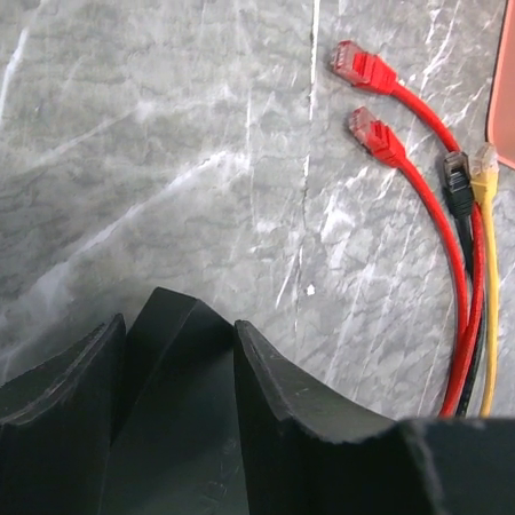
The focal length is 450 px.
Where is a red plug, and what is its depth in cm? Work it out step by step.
Position in the image: (363, 68)
Opposite edges: (355, 86), (372, 55)
Span in the image = sqrt((372 - 355)^2 + (86 - 55)^2) = 35 px
Real span ≈ 1.6 cm
Depth = focal length * real span / span in the image = 450 * 1.6 / 35 = 20.6 cm
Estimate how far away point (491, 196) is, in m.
0.27
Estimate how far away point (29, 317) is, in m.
0.14
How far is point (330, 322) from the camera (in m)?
0.22
